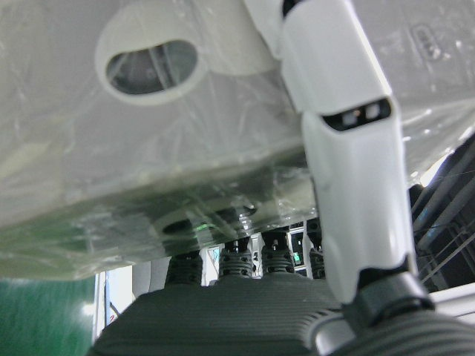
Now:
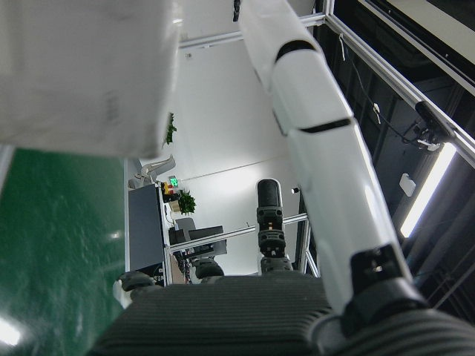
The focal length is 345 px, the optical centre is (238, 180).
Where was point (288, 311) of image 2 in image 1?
on the gripper
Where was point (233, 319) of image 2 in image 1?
on the gripper
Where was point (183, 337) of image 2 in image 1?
on the gripper
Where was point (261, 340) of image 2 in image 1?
on the gripper
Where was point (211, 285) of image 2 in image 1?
on the gripper
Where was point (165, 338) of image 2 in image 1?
on the gripper
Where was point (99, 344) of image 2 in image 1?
on the gripper
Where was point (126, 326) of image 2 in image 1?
on the gripper
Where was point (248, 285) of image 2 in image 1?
on the gripper
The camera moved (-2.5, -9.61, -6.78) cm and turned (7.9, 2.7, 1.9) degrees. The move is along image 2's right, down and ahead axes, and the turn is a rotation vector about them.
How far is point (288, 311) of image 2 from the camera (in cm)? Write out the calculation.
Same point in image 1: it moves with the camera, so can't triangulate
Estimated depth ~ 11.8 cm
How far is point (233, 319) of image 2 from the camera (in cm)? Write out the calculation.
Same point in image 1: it moves with the camera, so can't triangulate
Estimated depth ~ 11.3 cm
